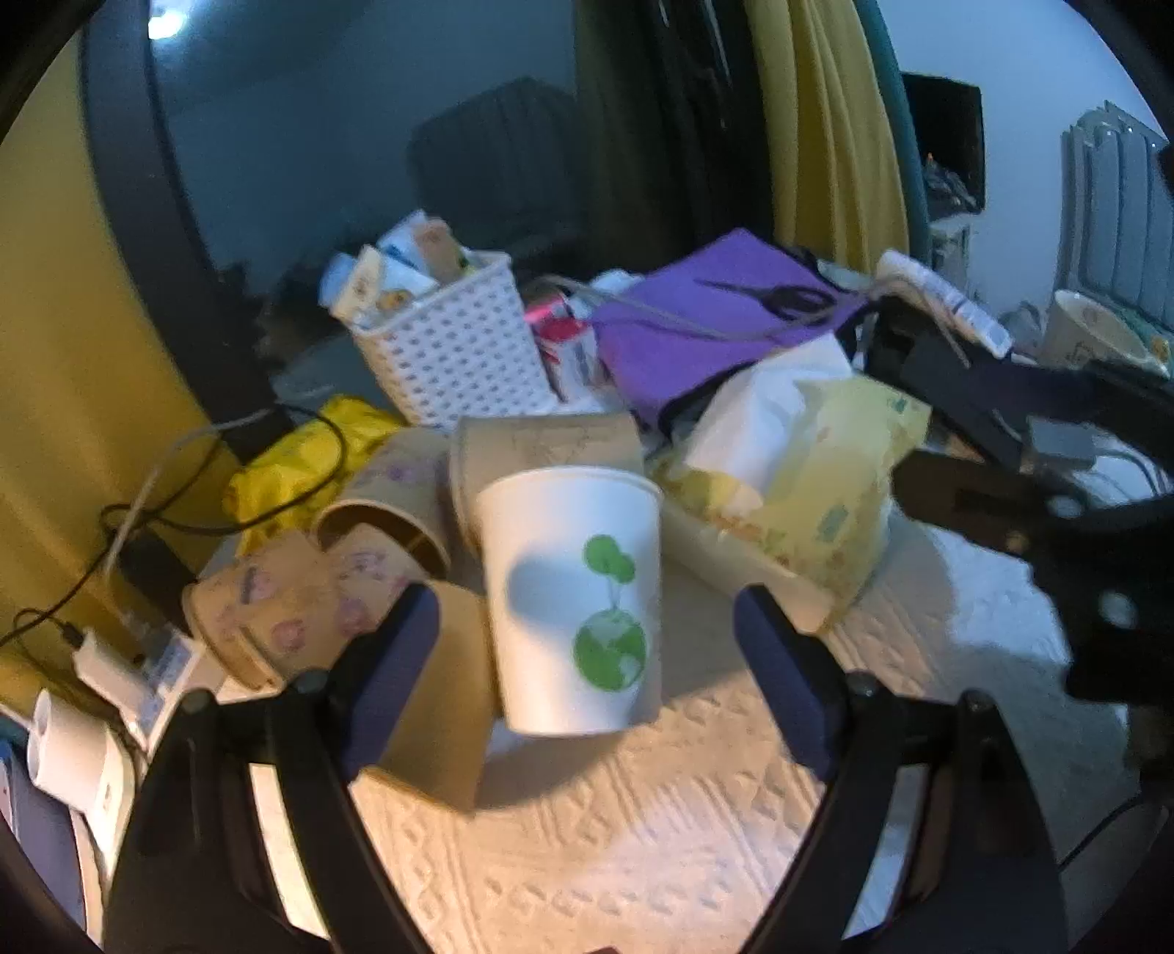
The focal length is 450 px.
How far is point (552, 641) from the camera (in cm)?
12.5
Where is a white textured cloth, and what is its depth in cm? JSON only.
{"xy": [658, 836], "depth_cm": 12.0}
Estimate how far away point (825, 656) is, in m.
0.080
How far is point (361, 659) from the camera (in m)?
0.080
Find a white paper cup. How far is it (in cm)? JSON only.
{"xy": [569, 538], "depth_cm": 13.5}
